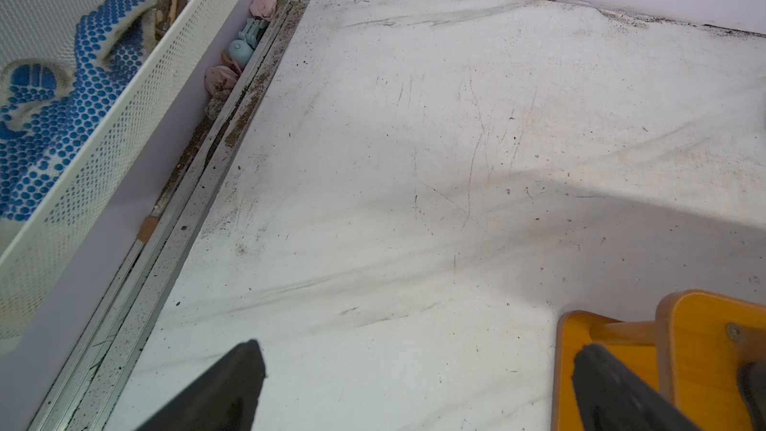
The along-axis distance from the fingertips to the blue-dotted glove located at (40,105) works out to 14.2 centimeters.
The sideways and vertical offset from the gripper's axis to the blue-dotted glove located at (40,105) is 24.5 centimeters left and 3.4 centimeters up.
